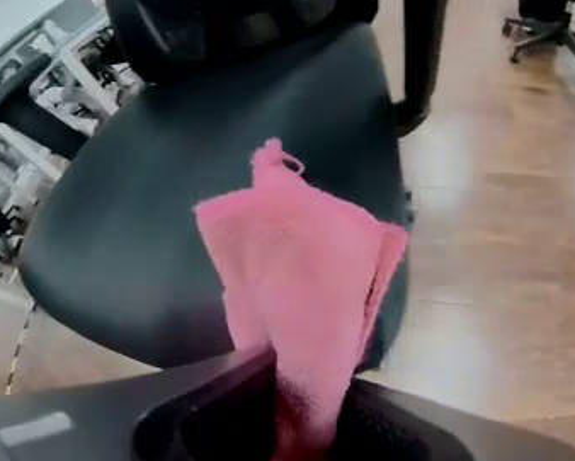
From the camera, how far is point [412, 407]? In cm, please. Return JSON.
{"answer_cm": 6.0}
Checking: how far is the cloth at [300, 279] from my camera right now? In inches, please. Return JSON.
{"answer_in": 3.7}
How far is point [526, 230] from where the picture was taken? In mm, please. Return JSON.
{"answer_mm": 509}
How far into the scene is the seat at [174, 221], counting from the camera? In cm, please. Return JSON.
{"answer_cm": 19.8}
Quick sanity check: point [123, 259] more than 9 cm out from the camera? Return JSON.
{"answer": true}
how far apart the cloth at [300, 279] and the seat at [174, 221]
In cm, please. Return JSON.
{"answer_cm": 14.2}
